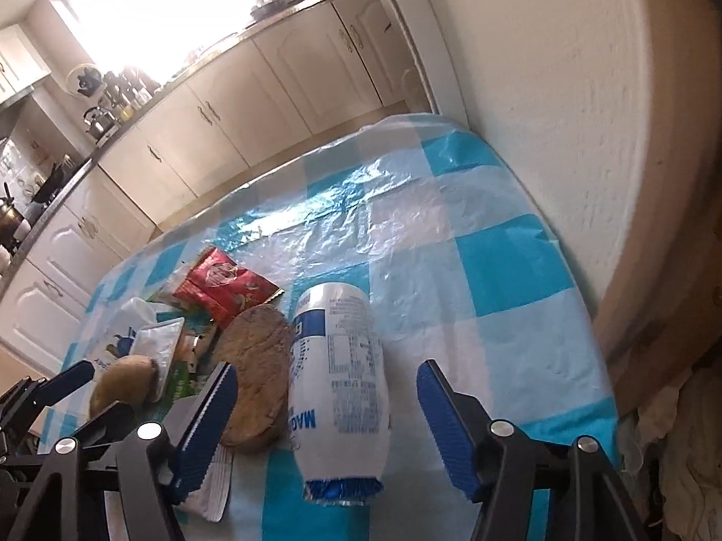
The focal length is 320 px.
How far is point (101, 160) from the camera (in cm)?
149.3
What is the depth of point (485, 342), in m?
0.136
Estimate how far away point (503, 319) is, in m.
0.138
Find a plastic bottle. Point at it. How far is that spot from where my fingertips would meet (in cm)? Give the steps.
Where the fingertips would meet: at (333, 374), depth ≈ 12.9 cm
Plastic bottle: at (339, 382), depth ≈ 11.3 cm
Ahead = object depth - fingertip depth = 11.3 - 12.9 = -1.6 cm
Right of the fingertips ≈ 0.2 cm
Down from the fingertips ≈ -0.1 cm
Distance = sqrt(ahead^2 + right^2 + down^2) = sqrt((-1.6)^2 + 0.2^2 + (-0.1)^2) = 1.6 cm
